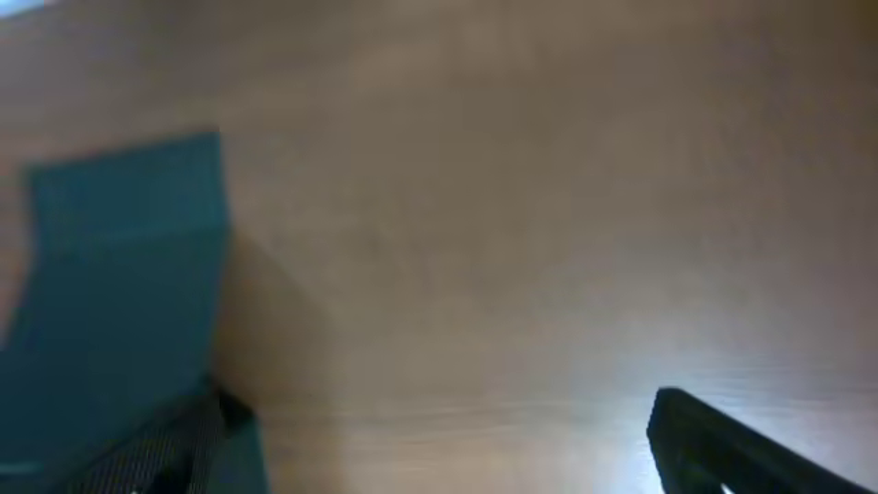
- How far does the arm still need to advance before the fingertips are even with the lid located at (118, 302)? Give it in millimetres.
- 232 mm or so.
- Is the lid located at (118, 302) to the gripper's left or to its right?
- From what I can see, left.
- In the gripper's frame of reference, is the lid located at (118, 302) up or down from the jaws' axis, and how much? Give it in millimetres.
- It's 119 mm down.
